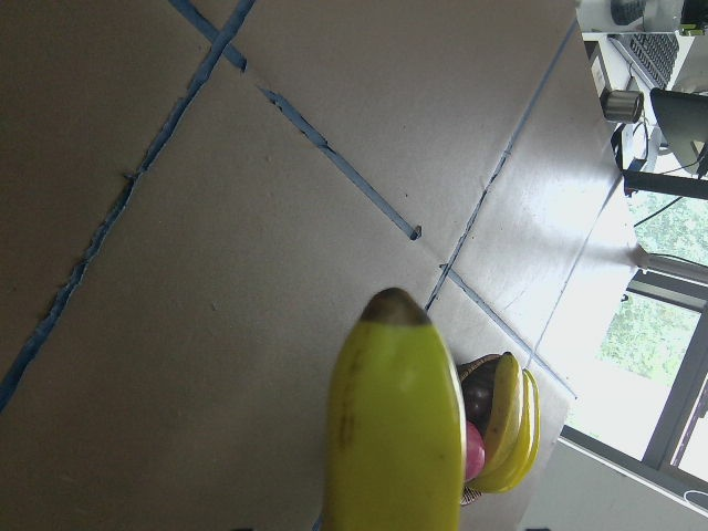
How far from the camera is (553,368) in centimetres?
105.6

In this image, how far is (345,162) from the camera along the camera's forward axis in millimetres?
467

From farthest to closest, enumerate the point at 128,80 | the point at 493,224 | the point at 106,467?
the point at 493,224
the point at 106,467
the point at 128,80

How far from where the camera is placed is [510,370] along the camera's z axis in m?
0.705

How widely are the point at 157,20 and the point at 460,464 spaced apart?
0.319m

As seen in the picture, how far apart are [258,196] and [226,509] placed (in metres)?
0.294

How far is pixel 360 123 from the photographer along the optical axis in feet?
1.529

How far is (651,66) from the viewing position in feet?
3.946

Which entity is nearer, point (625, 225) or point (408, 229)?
point (408, 229)

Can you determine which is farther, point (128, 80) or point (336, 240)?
point (336, 240)

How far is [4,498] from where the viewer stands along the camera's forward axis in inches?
13.00

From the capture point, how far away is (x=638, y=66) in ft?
3.786

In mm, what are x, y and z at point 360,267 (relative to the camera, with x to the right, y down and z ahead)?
(6, -1, 522)

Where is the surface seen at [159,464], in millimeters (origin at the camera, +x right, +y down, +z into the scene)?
(-156, 157, 412)

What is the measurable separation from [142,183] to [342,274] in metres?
0.220

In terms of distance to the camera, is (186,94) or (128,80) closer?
(128,80)

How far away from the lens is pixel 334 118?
1.453 feet

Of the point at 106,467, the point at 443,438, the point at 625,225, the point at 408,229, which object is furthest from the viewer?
the point at 625,225

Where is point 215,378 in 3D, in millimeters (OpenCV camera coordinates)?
(-116, 92, 429)

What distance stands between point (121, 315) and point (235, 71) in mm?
188

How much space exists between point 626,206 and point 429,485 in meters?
1.158

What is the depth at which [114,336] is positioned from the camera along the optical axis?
0.354m

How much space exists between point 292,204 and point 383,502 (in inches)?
13.81
